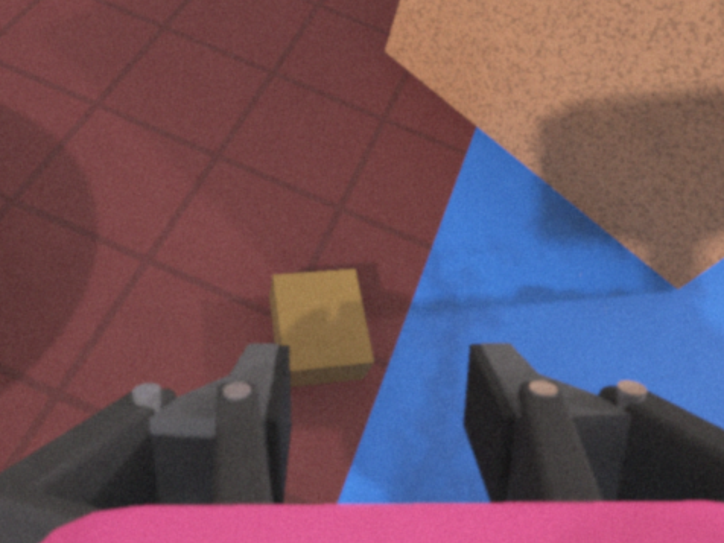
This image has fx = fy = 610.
### Which object, the block near (321,326) or the spot at (390,6), has more distance to the camera?
Of the pair the block near (321,326) and the spot at (390,6), the one farther out is the spot at (390,6).

### Give me the depth of the box near (635,57).
Measured from the camera, the box near (635,57) is 7 in away.

### Camera-to-spot at (484,143) range?
The distance between the camera and the spot at (484,143) comes out to 9 in.

